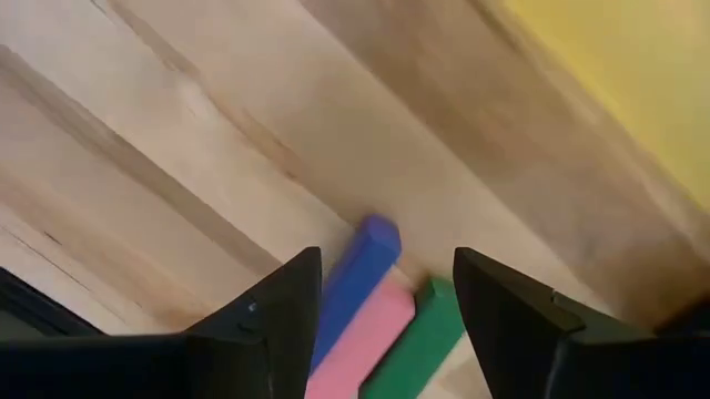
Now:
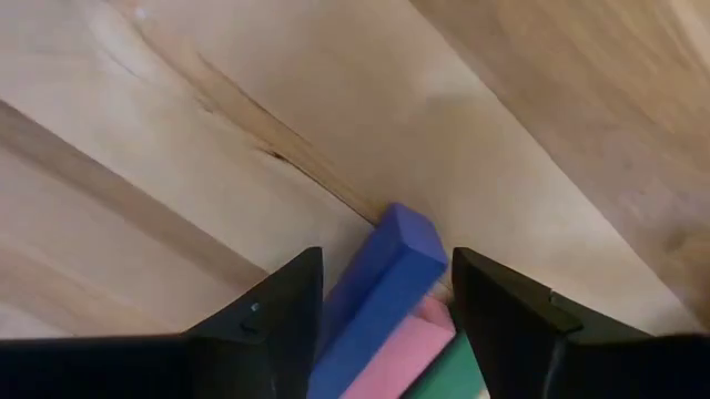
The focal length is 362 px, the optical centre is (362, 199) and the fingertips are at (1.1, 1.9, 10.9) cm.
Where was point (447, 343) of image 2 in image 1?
[409, 321]
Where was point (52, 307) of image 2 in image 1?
[126, 282]
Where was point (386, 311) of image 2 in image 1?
[357, 285]
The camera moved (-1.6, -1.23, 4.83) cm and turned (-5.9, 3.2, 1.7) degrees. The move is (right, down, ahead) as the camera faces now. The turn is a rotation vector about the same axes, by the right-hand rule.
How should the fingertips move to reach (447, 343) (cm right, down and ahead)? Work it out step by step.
In image 1: (409, 321)
Lens distortion: small
Without the rotation = (409, 321) rotated by (5.9, -3.2, -1.7) degrees = (390, 279)
Parallax in y = 279 − 343 = -64 px
Pixels from centre = 279 − 199 = 80 px
Depth = (focal length × move down − pixels from centre × move ahead) / parallax = (362 × (-1.23) − 80 × 4.83) / (-64) = (-445.26 − 386.4) / (-64) = -831.66 / (-64) = 13.0 cm
Right of the camera = (x − centre x) × depth / focal length = (447 − 362) × 13.0 / 362 = 3.1 cm
Down from the camera = (y − centre y) × depth / focal length = (343 − 199) × 13.0 / 362 = 5.2 cm
Offset = (right, down, depth) − fingertips = (3.1, 5.2, 13.0) − (1.1, 1.9, 10.9) = (2.0, 3.3, 2.1) cm
If I closed now, would that point be between the fingertips? no
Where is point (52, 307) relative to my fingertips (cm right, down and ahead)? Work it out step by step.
In image 1: (126, 282)
Lens distortion: small
Without the rotation = (126, 282) rotated by (5.9, -3.2, -1.7) degrees = (103, 253)
Parallax in y = 253 − 307 = -54 px
Pixels from centre = 253 − 199 = 54 px
Depth = (focal length × move down − pixels from centre × move ahead) / parallax = (362 × (-1.23) − 54 × 4.83) / (-54) = (-445.26 − 260.82) / (-54) = -706.08 / (-54) = 13.1 cm
Right of the camera ≈ -11.4 cm
Down from the camera ≈ 4.0 cm
Offset = (right, down, depth) − fingertips = (-11.4, 4.0, 13.1) − (1.1, 1.9, 10.9) = (-12.5, 2.1, 2.2) cm
If I closed now, would that point be between the fingertips? no
